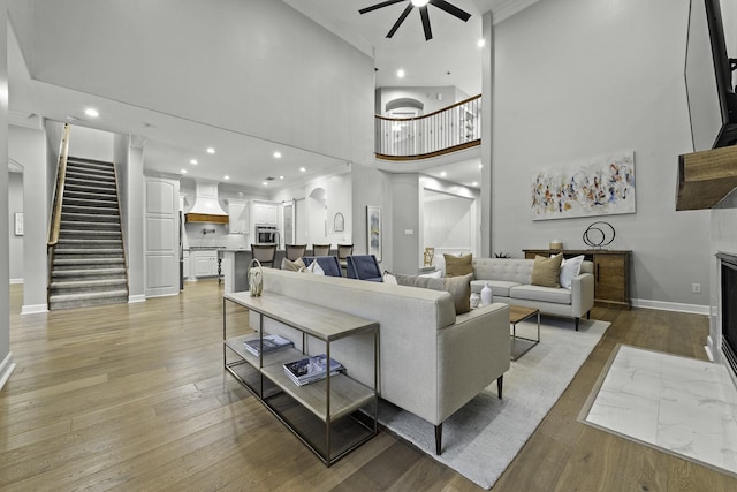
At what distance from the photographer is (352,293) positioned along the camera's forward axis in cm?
180

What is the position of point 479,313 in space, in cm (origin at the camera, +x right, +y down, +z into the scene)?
(62, 38, 171)

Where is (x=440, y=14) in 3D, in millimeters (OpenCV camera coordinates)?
(1499, -4822, 6371)

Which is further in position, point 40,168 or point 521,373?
point 40,168

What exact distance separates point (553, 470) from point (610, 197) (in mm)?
4810

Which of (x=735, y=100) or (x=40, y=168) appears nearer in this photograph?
(x=735, y=100)

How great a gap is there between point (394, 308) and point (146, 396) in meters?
1.81

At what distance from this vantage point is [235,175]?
27.8 feet

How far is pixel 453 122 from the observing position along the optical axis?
25.4 feet

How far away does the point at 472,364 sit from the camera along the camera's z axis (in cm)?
161

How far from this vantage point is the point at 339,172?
7.74 meters

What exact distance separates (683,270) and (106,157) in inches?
435

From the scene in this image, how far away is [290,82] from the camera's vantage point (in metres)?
5.89

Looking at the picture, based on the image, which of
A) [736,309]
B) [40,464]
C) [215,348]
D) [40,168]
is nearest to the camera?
[40,464]

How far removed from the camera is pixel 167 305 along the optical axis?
5.00 meters

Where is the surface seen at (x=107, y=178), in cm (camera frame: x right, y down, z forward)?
(-554, -144, 649)

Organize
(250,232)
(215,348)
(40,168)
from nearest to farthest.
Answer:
(215,348), (40,168), (250,232)

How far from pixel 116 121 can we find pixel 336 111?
154 inches

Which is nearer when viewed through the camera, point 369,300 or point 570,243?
point 369,300

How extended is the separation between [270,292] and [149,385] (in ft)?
3.45

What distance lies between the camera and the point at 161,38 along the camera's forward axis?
4.30m

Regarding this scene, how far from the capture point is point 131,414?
183cm

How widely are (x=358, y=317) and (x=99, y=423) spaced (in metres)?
1.58
